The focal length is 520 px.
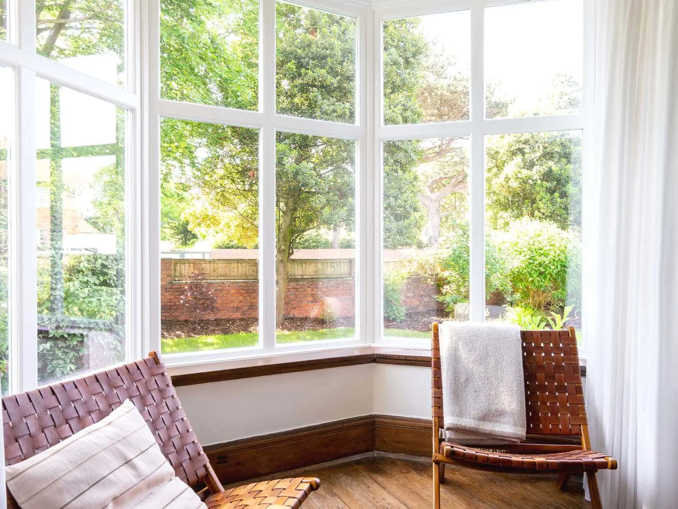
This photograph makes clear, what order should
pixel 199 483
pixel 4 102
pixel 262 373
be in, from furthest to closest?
pixel 262 373, pixel 199 483, pixel 4 102

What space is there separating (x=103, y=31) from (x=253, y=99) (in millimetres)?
849

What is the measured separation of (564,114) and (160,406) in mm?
2588

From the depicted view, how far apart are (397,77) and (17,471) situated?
2.81m

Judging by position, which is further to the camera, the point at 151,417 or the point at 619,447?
the point at 619,447

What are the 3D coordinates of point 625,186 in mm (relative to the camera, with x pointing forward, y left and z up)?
(2397, -1340, 318)

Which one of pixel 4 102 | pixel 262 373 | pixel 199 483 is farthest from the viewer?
pixel 262 373

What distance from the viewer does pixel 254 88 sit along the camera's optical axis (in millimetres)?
3059

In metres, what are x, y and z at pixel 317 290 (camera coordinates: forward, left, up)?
(3.24, 0.13, -0.22)

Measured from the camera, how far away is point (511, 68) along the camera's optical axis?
3.07 metres

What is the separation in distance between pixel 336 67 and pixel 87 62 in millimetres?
1465

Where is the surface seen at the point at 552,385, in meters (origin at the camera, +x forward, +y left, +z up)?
(2.58, -1.07, -0.65)

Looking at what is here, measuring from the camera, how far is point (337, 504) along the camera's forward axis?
8.48 feet

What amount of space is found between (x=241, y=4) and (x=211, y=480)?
249cm

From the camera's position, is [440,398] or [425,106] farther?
[425,106]

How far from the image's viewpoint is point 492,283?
3.11 m

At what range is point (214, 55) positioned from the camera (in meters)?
2.95

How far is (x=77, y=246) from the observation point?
2.30m

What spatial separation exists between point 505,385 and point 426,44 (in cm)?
210

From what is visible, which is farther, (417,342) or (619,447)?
(417,342)

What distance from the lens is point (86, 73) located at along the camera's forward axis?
2342 mm

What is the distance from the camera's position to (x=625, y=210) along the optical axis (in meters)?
2.40

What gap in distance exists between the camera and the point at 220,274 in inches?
116
